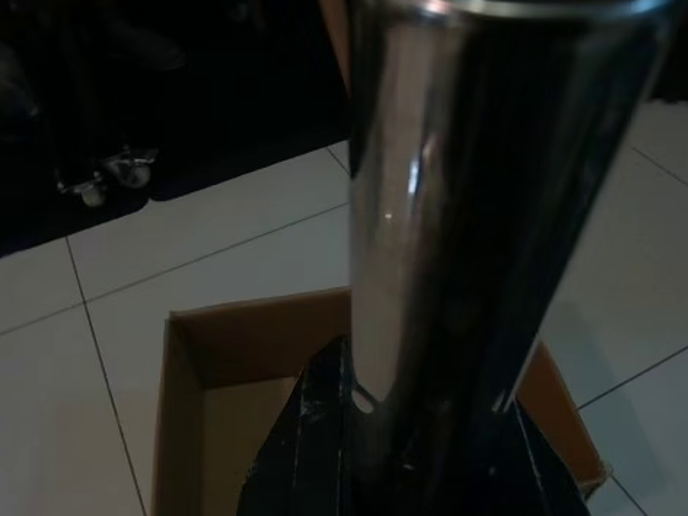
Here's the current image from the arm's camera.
Quick one: the point at (197, 249) nearer the lens than the point at (223, 395)?
a) No
b) Yes

a

Is the separation between the point at (605, 349) and the camera under 21 inches?
a) Yes
b) No

b

Give me the depth of the point at (652, 338).
a) 12.1 inches
b) 31.2 inches
c) 19.5 inches
d) 50.1 inches

b

The point at (146, 215) — depth?
a) 87.6 inches
b) 40.5 inches
c) 18.8 inches

b

depth of the point at (76, 238)
a) 27.7 inches
b) 19.6 inches
c) 39.2 inches

c

the depth at the point at (180, 344)?
a) 51.7 inches
b) 26.5 inches

b

Next, the distance between the point at (180, 344) and the point at (197, 249).
a) 63.6 inches
b) 36.8 inches
c) 12.3 inches
d) 21.3 inches

c

Straight-line distance, the point at (652, 338) to the point at (146, 215)?
a) 33.0 inches
b) 20.8 inches
c) 13.2 inches

a

